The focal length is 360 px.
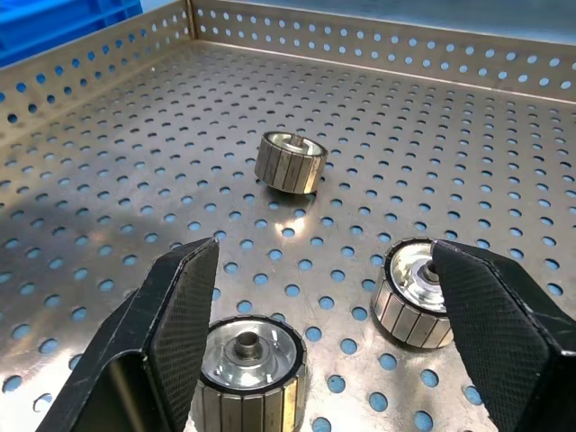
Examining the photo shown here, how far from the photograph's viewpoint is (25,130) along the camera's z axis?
0.824 feet

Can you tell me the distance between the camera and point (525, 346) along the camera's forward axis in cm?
6.3

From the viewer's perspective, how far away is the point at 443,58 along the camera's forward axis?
30.6 centimetres

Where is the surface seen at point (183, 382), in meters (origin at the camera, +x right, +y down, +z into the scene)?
(-0.019, 0.033, 0.071)

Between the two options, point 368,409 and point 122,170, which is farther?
point 122,170

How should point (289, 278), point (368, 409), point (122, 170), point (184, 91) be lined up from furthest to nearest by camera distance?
point (184, 91)
point (122, 170)
point (289, 278)
point (368, 409)

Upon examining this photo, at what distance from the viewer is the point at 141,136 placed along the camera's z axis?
9.84 inches

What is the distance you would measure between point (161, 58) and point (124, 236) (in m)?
0.239

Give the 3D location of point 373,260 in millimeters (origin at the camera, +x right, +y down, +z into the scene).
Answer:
(46, 20, 170)

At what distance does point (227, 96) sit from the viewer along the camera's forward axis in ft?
0.952

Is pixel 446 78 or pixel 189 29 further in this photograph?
pixel 189 29

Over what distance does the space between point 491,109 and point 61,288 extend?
1.025 ft

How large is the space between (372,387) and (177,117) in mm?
224

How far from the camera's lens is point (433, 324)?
12.5 cm

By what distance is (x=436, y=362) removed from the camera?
0.133m

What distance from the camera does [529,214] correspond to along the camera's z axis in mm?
190

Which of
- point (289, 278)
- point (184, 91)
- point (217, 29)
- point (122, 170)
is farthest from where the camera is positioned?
point (217, 29)

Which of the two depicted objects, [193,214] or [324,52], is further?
[324,52]

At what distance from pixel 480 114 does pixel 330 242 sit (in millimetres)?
180

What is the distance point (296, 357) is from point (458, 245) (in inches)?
2.35

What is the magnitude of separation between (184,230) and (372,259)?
0.096m

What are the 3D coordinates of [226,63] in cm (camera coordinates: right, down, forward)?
(-5.0, -14.9, 33.9)

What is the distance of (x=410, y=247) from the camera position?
143mm
